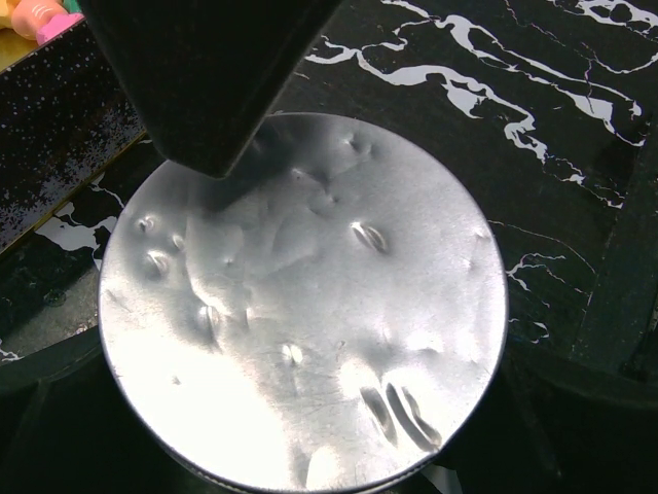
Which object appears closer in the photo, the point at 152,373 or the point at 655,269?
the point at 152,373

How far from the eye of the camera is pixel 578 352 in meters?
0.16

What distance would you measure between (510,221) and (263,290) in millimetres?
127

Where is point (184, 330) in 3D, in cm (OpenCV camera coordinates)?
(-2.7, 1.5, 8.0)

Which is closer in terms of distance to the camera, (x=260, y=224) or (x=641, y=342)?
(x=260, y=224)

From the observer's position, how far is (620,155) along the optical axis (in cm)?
19.9

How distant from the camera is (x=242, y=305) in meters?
0.08

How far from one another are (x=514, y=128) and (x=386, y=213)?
137 mm

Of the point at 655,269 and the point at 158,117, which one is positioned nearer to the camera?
the point at 158,117

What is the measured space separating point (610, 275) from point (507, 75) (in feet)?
0.34

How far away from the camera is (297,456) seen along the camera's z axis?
72 millimetres

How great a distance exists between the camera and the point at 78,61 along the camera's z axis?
0.450ft

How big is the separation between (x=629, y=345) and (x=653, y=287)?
0.091 feet

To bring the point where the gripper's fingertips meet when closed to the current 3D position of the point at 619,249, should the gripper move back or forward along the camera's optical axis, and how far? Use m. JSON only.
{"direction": "forward", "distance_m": 0.029}

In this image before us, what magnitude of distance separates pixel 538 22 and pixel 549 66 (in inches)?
1.30

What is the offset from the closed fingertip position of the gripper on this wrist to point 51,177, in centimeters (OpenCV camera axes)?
(-9.0, -4.4, 0.4)

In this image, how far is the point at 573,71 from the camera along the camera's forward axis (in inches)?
8.71

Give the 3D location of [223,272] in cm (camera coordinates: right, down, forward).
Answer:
(-2.1, 0.5, 8.6)

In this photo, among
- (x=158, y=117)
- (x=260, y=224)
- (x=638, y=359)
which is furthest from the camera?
(x=638, y=359)

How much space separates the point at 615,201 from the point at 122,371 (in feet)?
0.64

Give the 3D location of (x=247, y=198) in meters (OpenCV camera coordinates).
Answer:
(-0.017, -0.010, 0.094)

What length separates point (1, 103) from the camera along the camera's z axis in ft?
0.41

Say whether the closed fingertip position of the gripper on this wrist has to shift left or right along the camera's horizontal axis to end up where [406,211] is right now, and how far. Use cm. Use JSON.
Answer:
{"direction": "right", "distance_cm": 2.5}

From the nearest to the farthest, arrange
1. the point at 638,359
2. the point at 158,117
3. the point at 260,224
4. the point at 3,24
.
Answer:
the point at 158,117, the point at 260,224, the point at 638,359, the point at 3,24

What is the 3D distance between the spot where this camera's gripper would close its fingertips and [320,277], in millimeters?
64

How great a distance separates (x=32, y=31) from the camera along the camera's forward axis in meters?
0.19

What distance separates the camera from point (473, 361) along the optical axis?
80 mm
